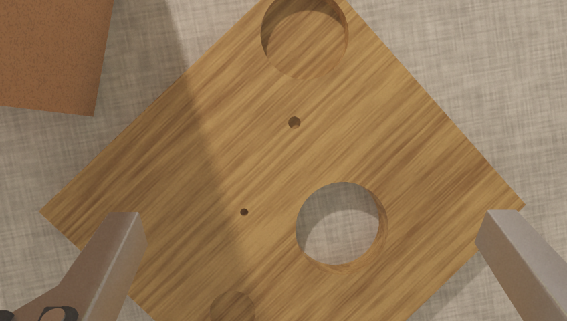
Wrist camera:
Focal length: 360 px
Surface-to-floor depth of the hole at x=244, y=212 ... 0.005 metres
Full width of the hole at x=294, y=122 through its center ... 0.007 metres
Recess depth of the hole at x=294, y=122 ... 0.004 metres
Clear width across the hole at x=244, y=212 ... 0.005 metres
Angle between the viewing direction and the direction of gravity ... 6°
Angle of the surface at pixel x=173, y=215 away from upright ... 90°
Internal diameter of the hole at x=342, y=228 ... 0.055 metres
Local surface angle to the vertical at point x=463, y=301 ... 90°
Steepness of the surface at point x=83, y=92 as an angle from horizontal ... 90°
